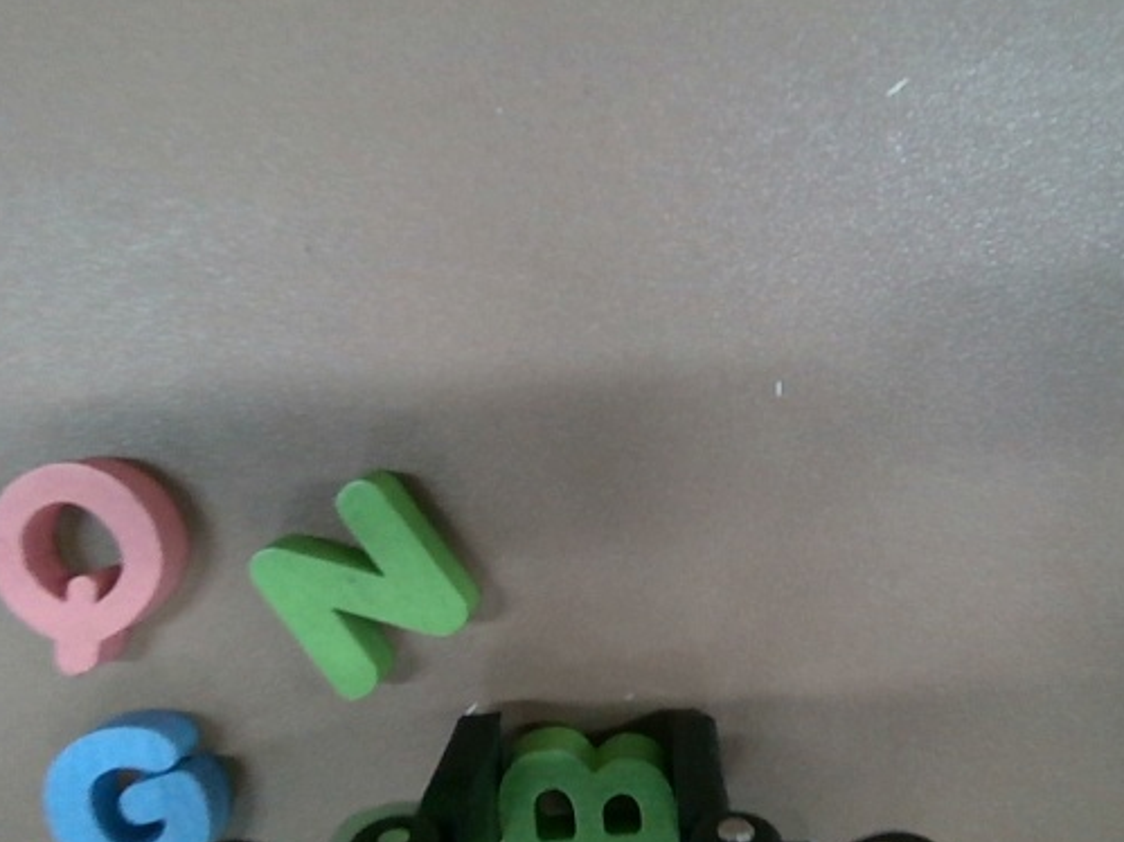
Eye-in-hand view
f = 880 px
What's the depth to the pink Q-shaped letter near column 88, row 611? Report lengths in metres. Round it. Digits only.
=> 0.15
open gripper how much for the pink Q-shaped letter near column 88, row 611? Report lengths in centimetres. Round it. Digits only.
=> 3
